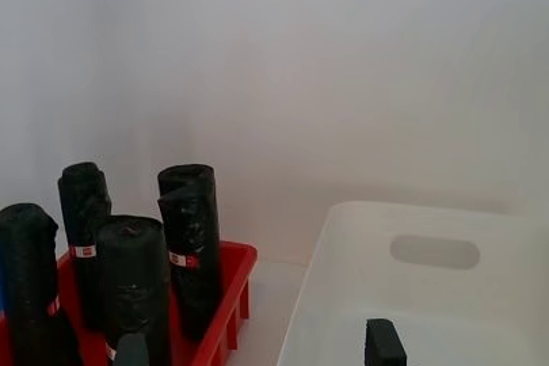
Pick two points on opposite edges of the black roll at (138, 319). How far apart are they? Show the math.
True span ≈ 4.1 cm
Edge pixels: (106, 322), (169, 317)
Span in pixels = √((169 − 106)² + (322 − 317)²) = 63 px
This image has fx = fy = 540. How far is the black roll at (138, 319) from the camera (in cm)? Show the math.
Depth = focal length × true span ÷ span in pixels = 540 × 4.1 ÷ 63 = 35.1 cm
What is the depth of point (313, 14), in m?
0.508
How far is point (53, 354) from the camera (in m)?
0.398
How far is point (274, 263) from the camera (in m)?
0.618
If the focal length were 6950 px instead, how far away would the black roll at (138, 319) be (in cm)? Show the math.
Depth = focal length × true span ÷ span in pixels = 6950 × 4.1 ÷ 63 = 452.3 cm
